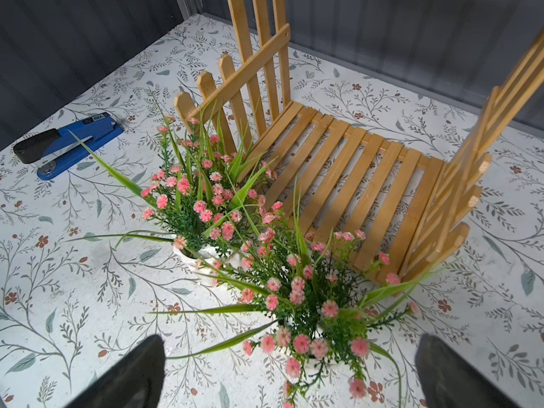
What's the along-axis gap between the gripper tips and the rack at pixel (x=344, y=168) in cm?
33.0 cm
Which way should I jog the tool to line it up with the rack at pixel (x=344, y=168), left or right?
right
